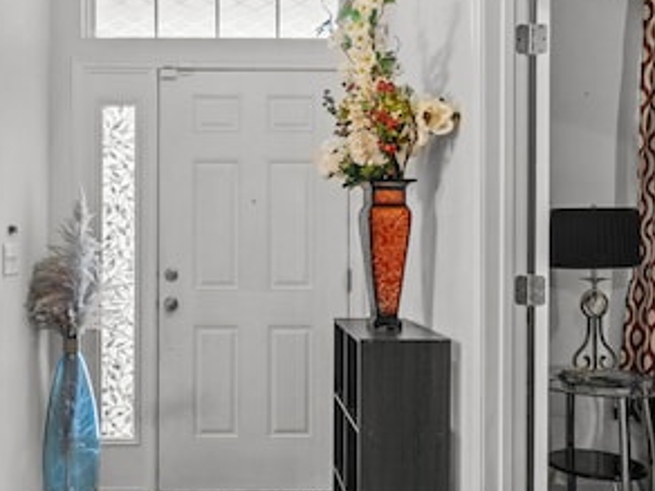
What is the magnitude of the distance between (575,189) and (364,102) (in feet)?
5.56

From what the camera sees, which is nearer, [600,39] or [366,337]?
[366,337]

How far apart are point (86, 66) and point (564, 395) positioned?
289cm

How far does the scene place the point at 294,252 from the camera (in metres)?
3.90

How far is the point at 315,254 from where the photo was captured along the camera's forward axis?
390 cm

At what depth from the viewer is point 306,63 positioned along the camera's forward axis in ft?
12.7

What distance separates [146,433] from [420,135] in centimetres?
208

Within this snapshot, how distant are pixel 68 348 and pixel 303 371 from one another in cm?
117

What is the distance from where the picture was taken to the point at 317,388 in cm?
388

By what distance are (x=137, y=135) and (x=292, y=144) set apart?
0.78 m

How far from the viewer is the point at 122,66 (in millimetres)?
3770

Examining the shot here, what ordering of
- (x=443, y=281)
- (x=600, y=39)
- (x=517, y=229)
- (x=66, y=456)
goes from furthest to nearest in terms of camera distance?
(x=600, y=39)
(x=66, y=456)
(x=443, y=281)
(x=517, y=229)

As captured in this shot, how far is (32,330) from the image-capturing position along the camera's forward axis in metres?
3.34

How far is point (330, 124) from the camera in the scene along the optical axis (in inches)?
154

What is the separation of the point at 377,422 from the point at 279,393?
4.39 feet

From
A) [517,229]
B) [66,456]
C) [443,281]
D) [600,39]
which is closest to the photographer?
[517,229]

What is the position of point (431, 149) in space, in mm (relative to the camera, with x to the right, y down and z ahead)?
(391, -370, 3047)

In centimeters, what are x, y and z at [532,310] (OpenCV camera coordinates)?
(62, 20, 247)

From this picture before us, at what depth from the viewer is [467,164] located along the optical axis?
257 cm

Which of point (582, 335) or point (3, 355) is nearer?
point (3, 355)

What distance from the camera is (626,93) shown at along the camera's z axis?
13.4 ft

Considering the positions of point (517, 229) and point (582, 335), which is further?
point (582, 335)

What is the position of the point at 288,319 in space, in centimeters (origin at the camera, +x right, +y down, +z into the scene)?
(-21, 37, 388)
